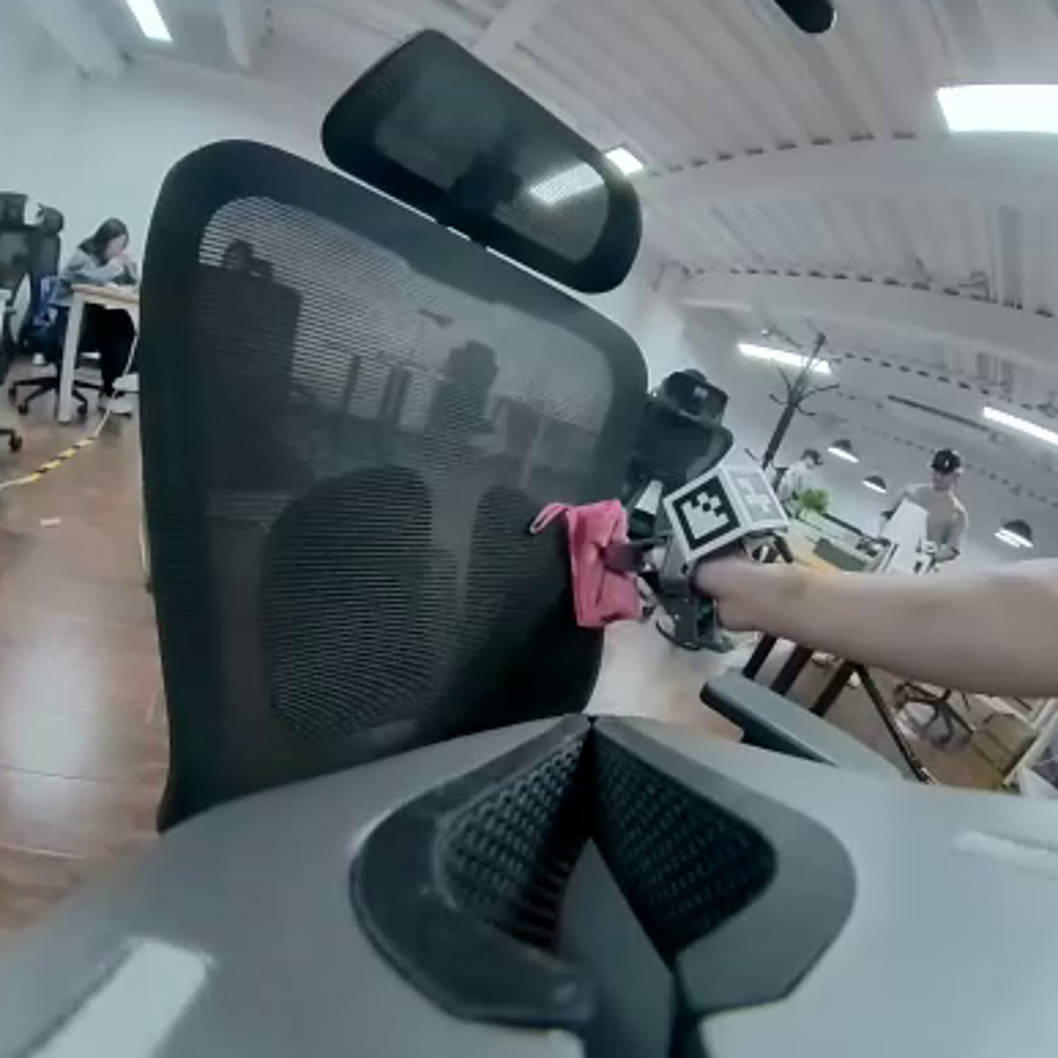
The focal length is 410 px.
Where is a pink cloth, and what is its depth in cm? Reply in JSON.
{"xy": [605, 600], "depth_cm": 44.9}
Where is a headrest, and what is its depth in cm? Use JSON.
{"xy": [518, 195], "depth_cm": 33.5}
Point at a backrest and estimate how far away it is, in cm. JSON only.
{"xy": [367, 395], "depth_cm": 27.3}
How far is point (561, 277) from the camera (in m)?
0.408
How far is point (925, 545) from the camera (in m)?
1.423
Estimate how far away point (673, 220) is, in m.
3.232
